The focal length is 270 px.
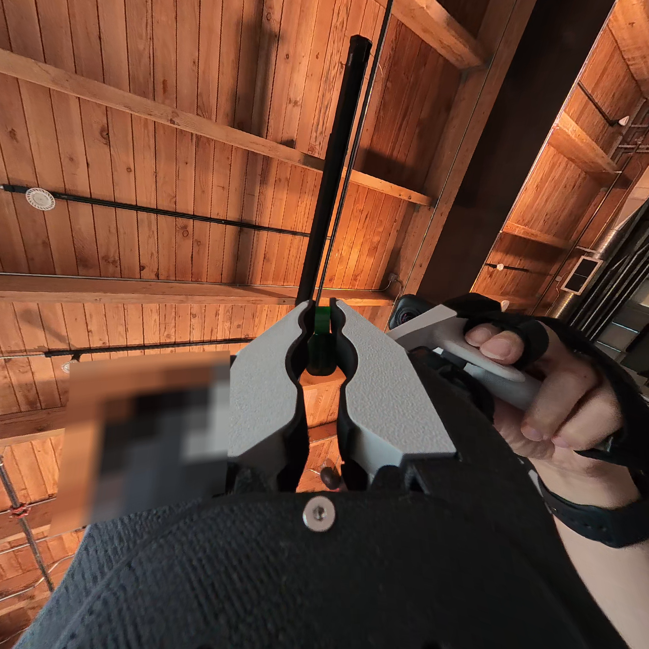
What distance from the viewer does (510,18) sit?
2.41 meters

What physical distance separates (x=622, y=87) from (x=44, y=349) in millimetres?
7996

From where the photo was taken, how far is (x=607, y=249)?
4945 millimetres

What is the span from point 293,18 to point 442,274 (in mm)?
2560

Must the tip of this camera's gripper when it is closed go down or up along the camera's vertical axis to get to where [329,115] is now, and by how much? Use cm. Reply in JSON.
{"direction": "up", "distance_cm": 180.5}

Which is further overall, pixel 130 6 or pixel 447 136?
pixel 447 136

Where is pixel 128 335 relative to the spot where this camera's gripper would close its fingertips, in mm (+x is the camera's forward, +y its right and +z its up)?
(2308, -1772, -109)

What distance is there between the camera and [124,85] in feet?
5.62

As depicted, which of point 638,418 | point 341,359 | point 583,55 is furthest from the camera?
point 583,55

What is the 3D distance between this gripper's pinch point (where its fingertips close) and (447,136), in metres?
3.72

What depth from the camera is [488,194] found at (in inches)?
104.65

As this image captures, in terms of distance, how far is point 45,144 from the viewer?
1674mm

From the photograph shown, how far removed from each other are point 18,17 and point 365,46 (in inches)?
76.86

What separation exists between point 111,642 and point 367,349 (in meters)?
0.08

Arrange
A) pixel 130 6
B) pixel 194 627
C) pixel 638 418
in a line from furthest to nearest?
pixel 130 6 → pixel 638 418 → pixel 194 627

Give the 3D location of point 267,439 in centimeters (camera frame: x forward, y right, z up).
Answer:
(6.7, -1.4, -2.8)

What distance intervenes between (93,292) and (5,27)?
141.3cm

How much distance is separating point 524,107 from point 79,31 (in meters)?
3.24

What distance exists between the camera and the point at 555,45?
2165 mm

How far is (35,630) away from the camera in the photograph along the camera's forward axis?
41 mm

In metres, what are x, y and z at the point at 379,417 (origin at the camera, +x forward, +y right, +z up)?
(0.073, 0.015, -0.025)

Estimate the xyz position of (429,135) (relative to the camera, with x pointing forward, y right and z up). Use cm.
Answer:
(294.9, 113.7, 205.2)

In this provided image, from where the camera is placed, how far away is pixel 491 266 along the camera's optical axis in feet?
15.65

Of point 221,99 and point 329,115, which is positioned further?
point 329,115

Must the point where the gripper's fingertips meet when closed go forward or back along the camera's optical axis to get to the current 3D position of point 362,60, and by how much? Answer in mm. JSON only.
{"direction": "forward", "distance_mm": 1753}

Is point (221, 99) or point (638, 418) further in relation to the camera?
point (221, 99)

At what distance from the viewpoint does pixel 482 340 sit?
0.512 ft
